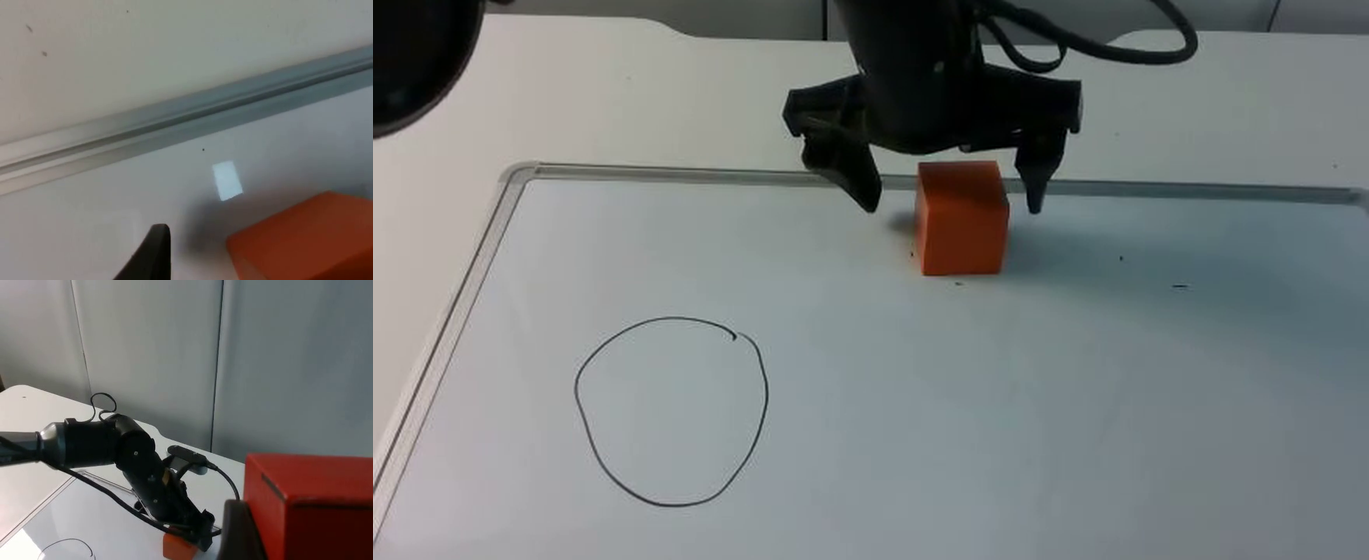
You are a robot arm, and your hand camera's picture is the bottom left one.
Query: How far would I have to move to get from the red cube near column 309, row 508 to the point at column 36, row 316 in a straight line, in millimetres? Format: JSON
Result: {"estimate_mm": 1079}
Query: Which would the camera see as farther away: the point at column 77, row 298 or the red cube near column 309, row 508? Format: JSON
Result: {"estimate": "point at column 77, row 298"}
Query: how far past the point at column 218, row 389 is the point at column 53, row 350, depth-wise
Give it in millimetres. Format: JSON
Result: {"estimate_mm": 215}
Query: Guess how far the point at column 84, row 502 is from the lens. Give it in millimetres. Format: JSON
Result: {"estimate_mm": 713}
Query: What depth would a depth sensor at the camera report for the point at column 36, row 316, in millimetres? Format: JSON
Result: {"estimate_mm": 999}
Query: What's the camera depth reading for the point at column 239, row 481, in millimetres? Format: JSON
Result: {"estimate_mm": 777}
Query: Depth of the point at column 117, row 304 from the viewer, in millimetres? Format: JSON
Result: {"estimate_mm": 841}
